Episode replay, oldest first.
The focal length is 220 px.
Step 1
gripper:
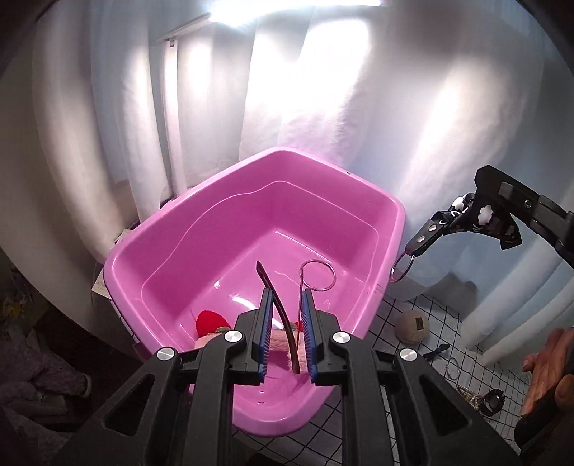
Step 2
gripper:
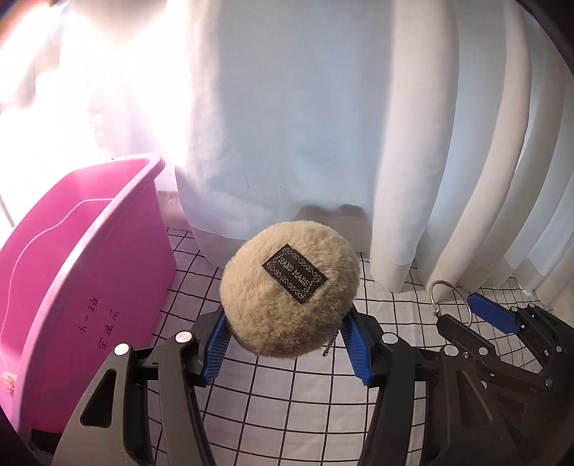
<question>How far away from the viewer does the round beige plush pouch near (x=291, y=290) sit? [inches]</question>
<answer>3.5 in</answer>
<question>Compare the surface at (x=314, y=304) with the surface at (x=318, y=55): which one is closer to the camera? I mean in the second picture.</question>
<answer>the surface at (x=314, y=304)</answer>
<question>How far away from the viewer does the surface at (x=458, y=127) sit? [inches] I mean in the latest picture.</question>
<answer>8.2 in</answer>
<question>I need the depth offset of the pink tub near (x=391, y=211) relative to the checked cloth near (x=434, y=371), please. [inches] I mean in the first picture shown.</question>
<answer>10.2 in</answer>
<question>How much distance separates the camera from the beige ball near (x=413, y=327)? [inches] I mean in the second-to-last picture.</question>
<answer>13.1 in</answer>
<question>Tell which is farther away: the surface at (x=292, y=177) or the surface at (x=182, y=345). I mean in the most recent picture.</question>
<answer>the surface at (x=292, y=177)</answer>
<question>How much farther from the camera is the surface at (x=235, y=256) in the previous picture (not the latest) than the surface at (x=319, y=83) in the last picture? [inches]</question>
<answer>8.0 in</answer>
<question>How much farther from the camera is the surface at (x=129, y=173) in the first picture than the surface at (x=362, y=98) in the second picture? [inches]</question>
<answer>3.7 in</answer>
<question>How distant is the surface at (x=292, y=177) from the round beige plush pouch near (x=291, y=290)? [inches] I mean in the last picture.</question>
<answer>8.8 in</answer>
